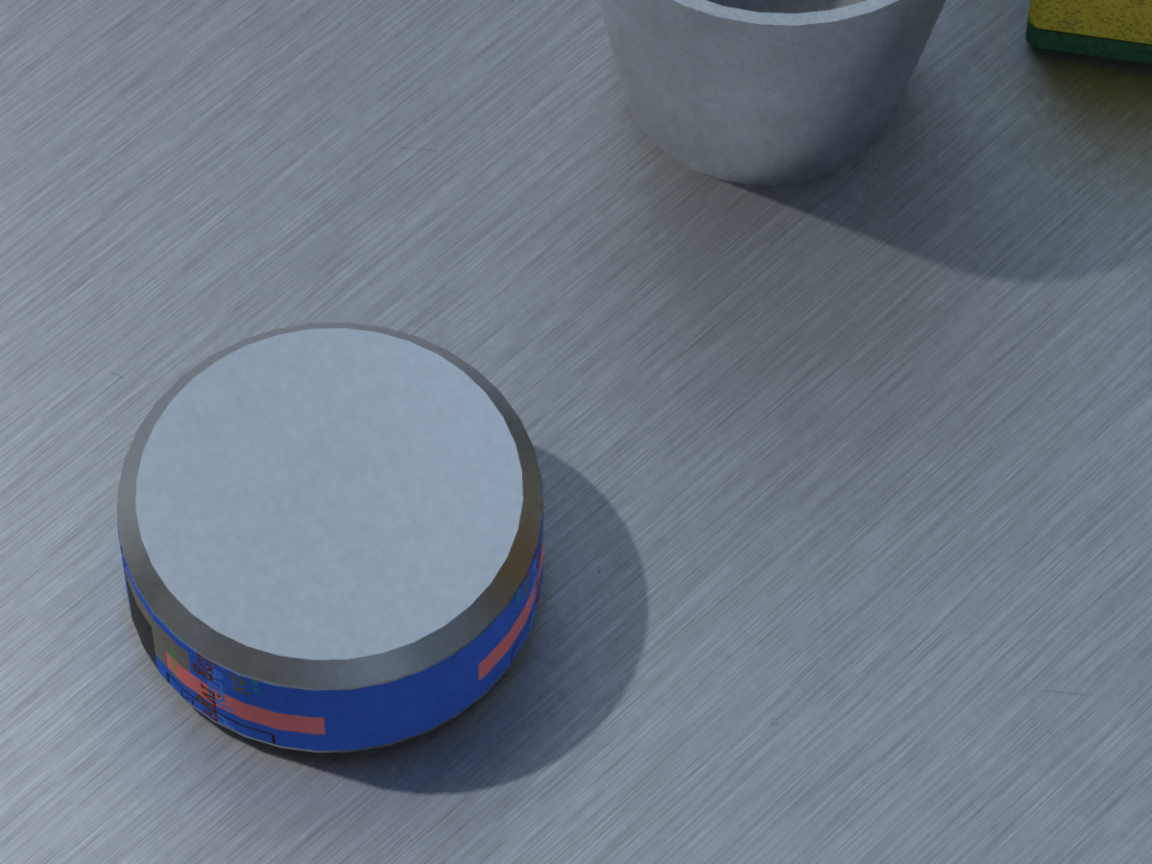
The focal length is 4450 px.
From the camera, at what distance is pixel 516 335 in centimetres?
94.5

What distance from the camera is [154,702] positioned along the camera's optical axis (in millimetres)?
898

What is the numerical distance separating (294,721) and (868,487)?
0.441 ft

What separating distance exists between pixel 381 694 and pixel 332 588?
23 mm

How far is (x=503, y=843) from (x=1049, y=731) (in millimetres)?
113

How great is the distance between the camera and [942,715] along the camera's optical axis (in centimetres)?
89.8

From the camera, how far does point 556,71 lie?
982 millimetres

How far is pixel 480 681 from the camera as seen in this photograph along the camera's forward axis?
0.888 meters

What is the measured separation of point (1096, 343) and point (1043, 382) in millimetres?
16

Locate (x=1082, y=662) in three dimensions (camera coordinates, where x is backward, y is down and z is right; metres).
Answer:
(-0.905, 0.047, 0.103)

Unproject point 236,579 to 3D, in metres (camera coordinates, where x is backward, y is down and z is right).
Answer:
(-0.872, 0.029, -0.067)

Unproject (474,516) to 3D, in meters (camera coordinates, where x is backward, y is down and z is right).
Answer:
(-0.881, 0.017, -0.020)

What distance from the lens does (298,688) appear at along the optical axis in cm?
86.6

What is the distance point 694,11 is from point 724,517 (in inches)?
4.16

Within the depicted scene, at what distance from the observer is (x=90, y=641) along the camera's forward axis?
0.905 meters

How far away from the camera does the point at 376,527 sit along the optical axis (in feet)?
2.884

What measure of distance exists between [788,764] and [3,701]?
159 millimetres

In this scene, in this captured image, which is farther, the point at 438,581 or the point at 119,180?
the point at 119,180

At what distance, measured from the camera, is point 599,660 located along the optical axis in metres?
0.904
